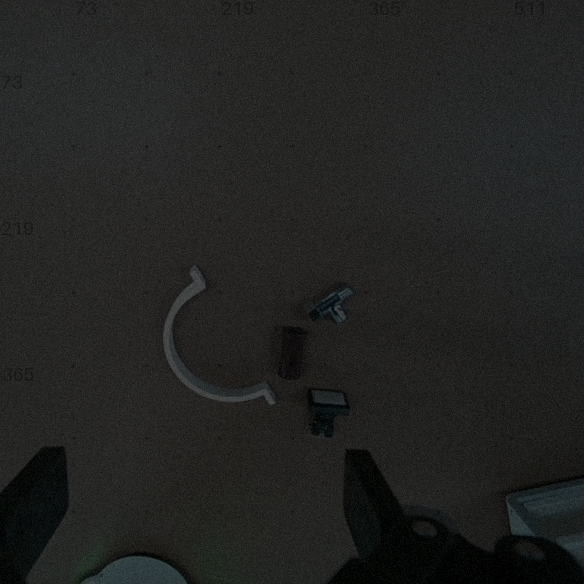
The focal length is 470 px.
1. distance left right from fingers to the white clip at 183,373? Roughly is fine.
5 centimeters to the left.
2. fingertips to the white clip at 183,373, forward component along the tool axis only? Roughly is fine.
43 centimeters.
